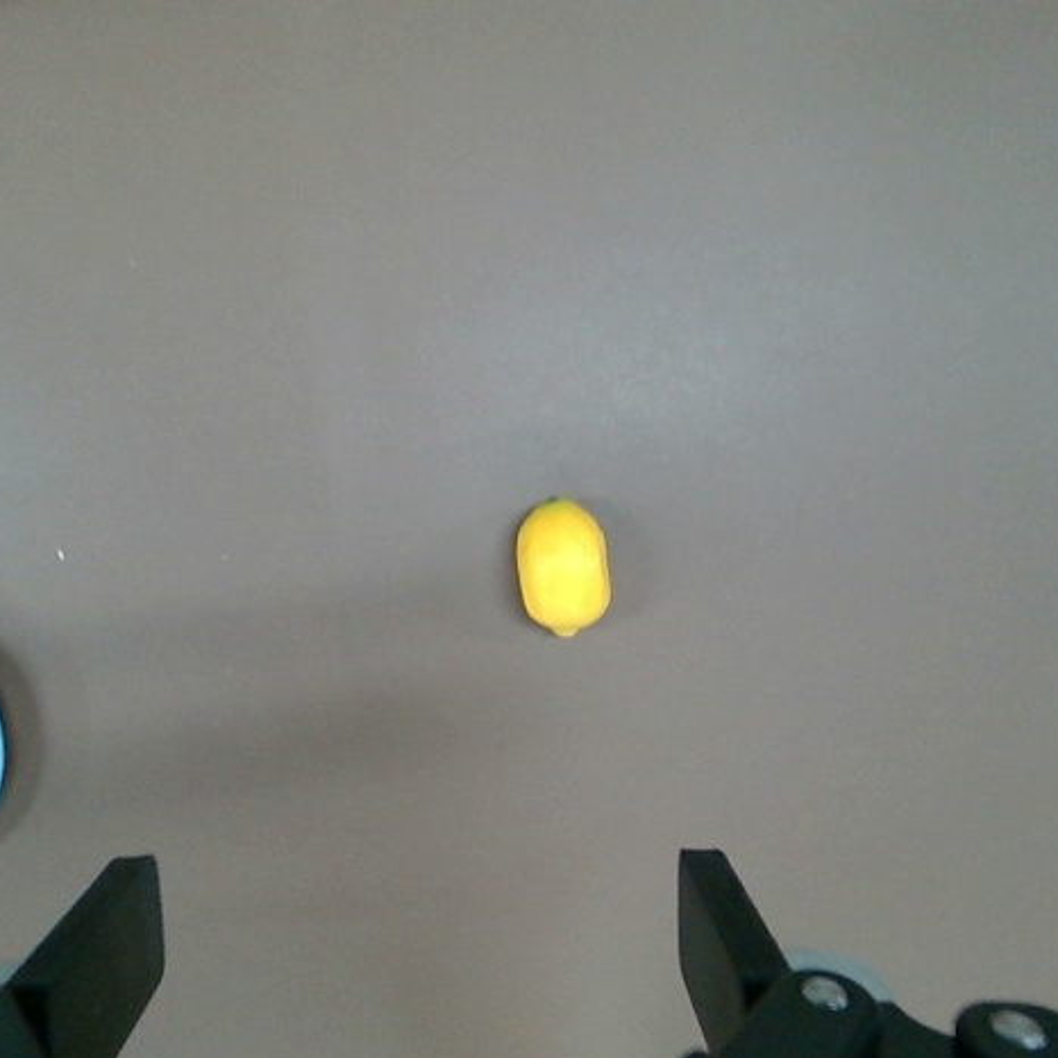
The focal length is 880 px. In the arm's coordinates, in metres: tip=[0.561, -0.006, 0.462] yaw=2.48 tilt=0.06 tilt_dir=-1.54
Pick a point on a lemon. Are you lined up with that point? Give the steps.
Lemon: pixel (559, 539)
Spot straight below the gripper: (481, 588)
Gap right in the image ≈ 0.052 m
Gap up in the image ≈ 0.038 m
Image right, in the arm's axes = (cos(yaw), sin(yaw)) = (cos(2.48), sin(2.48)) = (-0.789, 0.614)
Image up, in the arm's axes = (-sin(yaw), cos(yaw)) = (-0.614, -0.789)
Move = gap right · image right + gap up · image up = 0.052 · (-0.789, 0.614) + 0.038 · (-0.614, -0.789) = (-0.064, 0.002) m
New position = tip + move = (0.561, -0.006) + (-0.064, 0.002) = (0.497, -0.004) m
Length of the move = √((-0.064)² + 0.002²) = 0.064 m
Lined up (within 0.02 m)? 0.064 ≥ 0.02, so no
